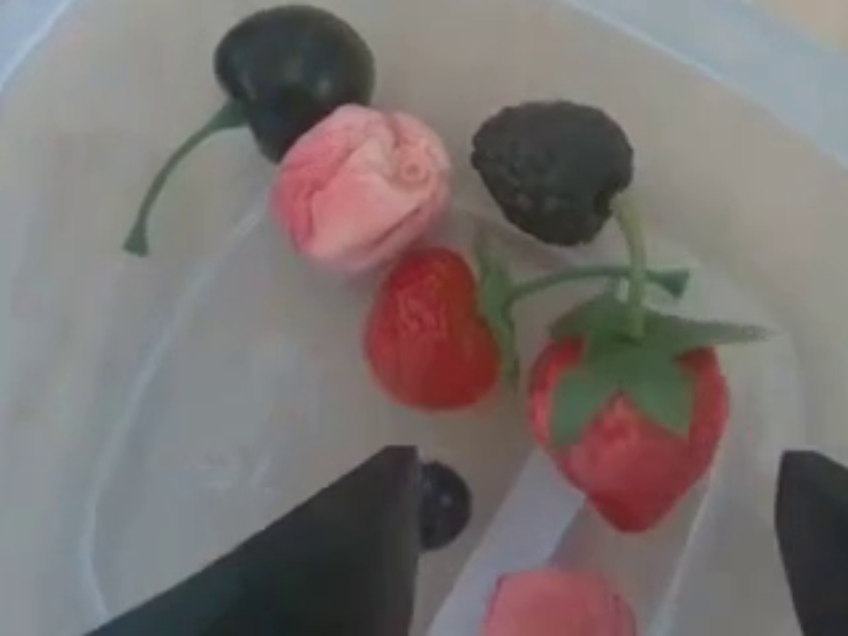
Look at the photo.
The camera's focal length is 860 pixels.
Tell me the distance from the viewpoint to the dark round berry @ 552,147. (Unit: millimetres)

about 135 millimeters

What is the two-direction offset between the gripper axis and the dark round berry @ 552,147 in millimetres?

left 5 millimeters, up 40 millimeters

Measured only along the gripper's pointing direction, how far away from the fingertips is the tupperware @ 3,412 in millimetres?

about 54 millimeters

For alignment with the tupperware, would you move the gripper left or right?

left

